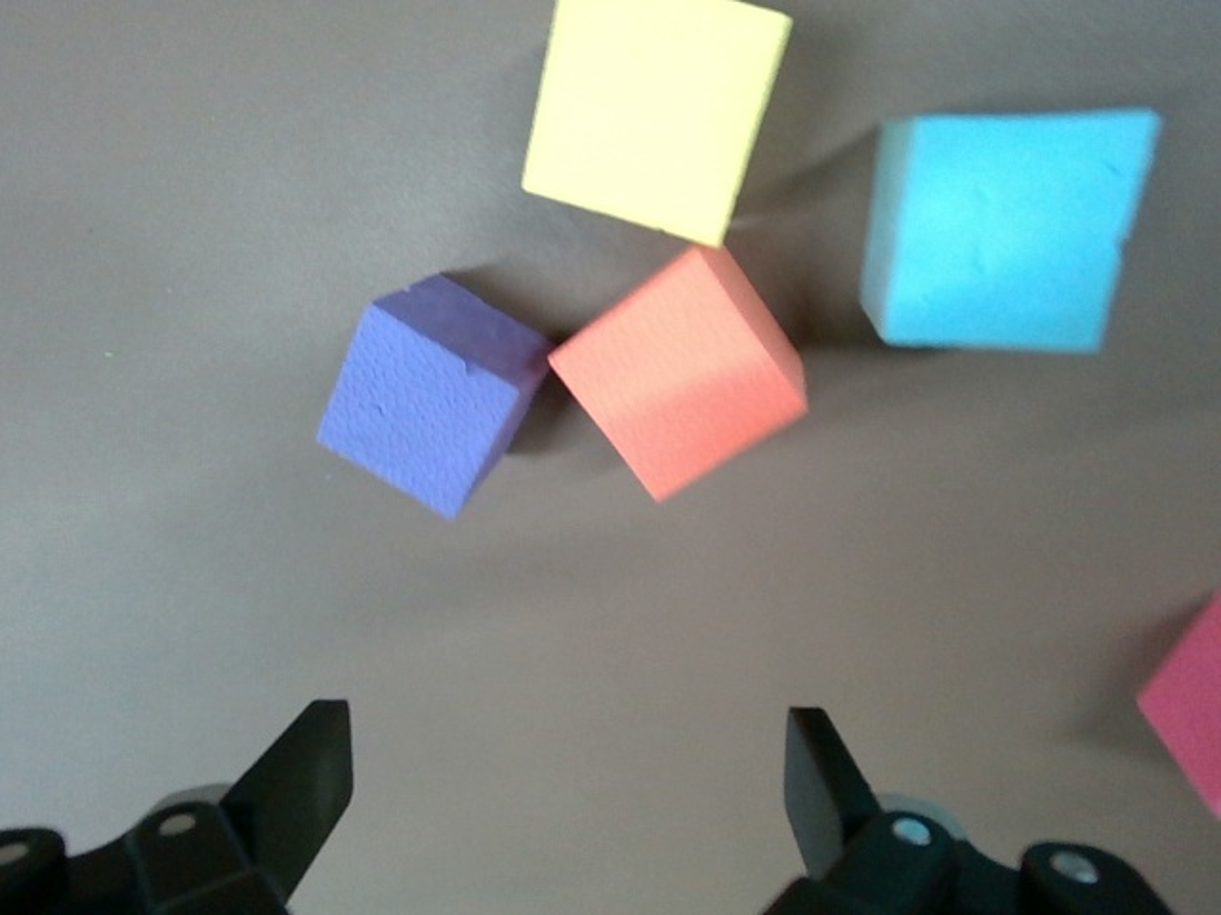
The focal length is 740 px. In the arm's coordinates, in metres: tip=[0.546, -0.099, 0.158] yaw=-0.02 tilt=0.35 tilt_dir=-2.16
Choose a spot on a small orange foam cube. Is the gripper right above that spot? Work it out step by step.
Small orange foam cube: at (689, 372)
Spot straight below the gripper: (665, 470)
Offset right in the picture ~ 0.015 m
Offset up in the picture ~ 0.059 m
Picture right, in the arm's axes = (cos(yaw), sin(yaw)) = (cos(-0.02), sin(-0.02)) = (1.000, -0.020)
Picture up, in the arm's axes = (-sin(yaw), cos(yaw)) = (0.020, 1.000)
Move = offset right * picture right + offset up * picture up = 0.015 * (1.000, -0.020) + 0.059 * (0.020, 1.000) = (0.016, 0.059) m
Target = tip + move = (0.546, -0.099) + (0.016, 0.059) = (0.562, -0.040) m
Length of the move = sqrt(0.016**2 + 0.059**2) = 0.061 m
Lined up (within 0.02 m)? 0.061 >= 0.02, so no
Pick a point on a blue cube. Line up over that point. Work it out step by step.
Blue cube: at (1002, 214)
Spot straight below the gripper: (665, 470)
Offset right in the picture ~ 0.100 m
Offset up in the picture ~ 0.106 m
Picture right, in the arm's axes = (cos(yaw), sin(yaw)) = (cos(-0.02), sin(-0.02)) = (1.000, -0.020)
Picture up, in the arm's axes = (-sin(yaw), cos(yaw)) = (0.020, 1.000)
Move = offset right * picture right + offset up * picture up = 0.100 * (1.000, -0.020) + 0.106 * (0.020, 1.000) = (0.102, 0.104) m
Target = tip + move = (0.546, -0.099) + (0.102, 0.104) = (0.648, 0.005) m
Length of the move = sqrt(0.102**2 + 0.104**2) = 0.146 m
Lined up before the move (within 0.02 m)? 0.146 >= 0.02, so no
